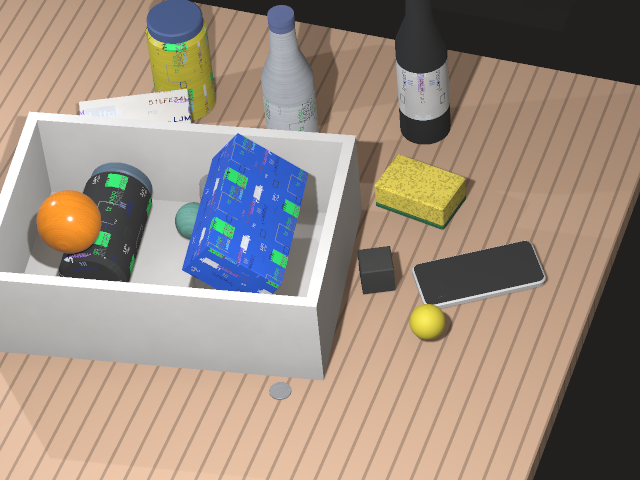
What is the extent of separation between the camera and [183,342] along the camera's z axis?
2.918 metres

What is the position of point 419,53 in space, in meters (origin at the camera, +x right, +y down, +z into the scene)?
(0.114, -0.213, 3.061)

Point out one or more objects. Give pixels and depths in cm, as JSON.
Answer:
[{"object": "ball", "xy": [427, 321], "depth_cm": 292.6}, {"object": "coin", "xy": [280, 390], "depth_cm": 291.6}]

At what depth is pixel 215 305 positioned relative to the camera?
286.3 cm

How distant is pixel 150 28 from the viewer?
10.255 feet

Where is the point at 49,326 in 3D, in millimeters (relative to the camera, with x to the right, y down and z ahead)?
(-296, 95, 2937)

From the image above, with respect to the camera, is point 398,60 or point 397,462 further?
point 398,60

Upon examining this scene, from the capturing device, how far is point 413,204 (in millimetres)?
3061

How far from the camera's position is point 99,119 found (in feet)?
10.029

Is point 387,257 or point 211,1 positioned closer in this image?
point 387,257

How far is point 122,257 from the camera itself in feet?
9.788

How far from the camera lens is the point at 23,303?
2916 mm

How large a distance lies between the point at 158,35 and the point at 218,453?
0.537 m

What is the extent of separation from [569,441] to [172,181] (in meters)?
0.935

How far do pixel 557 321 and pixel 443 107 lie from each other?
322mm

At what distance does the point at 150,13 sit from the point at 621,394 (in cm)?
106.0

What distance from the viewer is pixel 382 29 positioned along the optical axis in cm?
440.9

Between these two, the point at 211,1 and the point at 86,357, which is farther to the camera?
the point at 211,1
